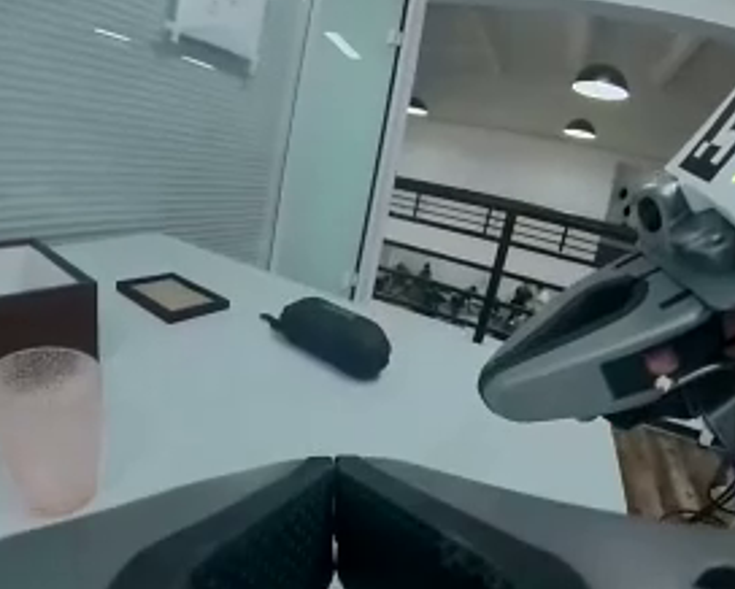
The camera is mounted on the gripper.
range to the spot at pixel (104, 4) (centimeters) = 61.3
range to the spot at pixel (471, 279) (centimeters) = 295.2
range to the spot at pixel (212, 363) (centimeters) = 45.3
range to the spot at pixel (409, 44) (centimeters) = 216.9
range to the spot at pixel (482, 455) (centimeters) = 39.6
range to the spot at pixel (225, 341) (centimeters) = 50.7
